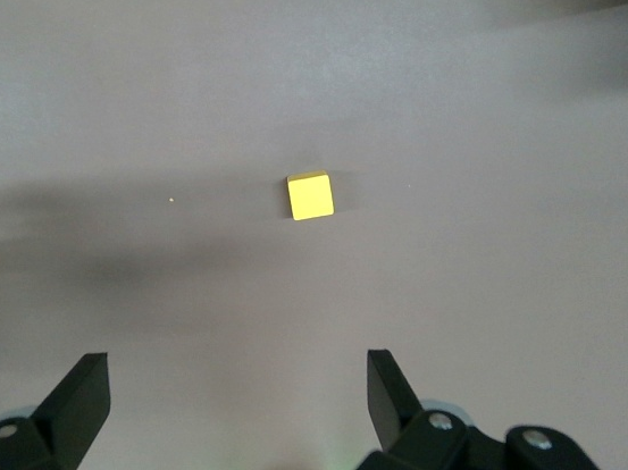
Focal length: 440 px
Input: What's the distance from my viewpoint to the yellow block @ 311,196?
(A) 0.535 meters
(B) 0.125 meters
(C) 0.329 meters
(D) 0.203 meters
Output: A
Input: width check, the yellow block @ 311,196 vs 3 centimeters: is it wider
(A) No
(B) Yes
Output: B
